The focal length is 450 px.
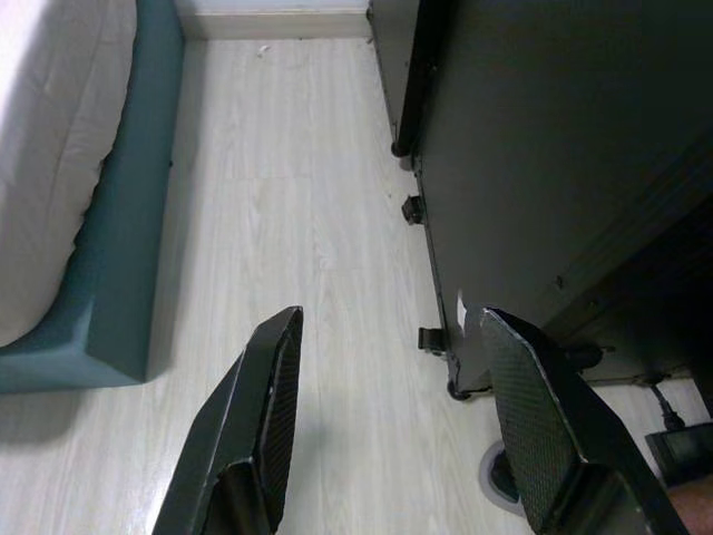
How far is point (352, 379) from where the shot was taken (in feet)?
2.466

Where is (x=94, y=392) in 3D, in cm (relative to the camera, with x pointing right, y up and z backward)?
(-41.9, -20.2, -73.0)

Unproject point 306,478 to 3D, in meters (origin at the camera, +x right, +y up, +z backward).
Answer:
(-0.074, -0.316, -0.681)

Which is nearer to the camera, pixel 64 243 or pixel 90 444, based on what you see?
pixel 64 243

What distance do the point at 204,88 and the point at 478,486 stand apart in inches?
38.52

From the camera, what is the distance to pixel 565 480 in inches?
2.77

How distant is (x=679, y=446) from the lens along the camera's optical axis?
28.41 inches

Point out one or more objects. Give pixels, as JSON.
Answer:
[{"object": "black cabinet", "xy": [536, 146]}]

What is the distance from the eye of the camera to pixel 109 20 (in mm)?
719

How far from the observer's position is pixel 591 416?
2.84 inches

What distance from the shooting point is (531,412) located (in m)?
0.084

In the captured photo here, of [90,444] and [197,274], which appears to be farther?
[197,274]

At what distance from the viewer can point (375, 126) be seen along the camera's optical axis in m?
1.006

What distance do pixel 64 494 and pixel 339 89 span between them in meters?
0.918

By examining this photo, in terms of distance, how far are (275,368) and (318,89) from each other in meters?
1.063

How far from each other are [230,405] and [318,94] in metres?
1.060

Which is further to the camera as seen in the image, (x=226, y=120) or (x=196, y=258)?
(x=226, y=120)

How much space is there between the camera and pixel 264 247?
34.00 inches
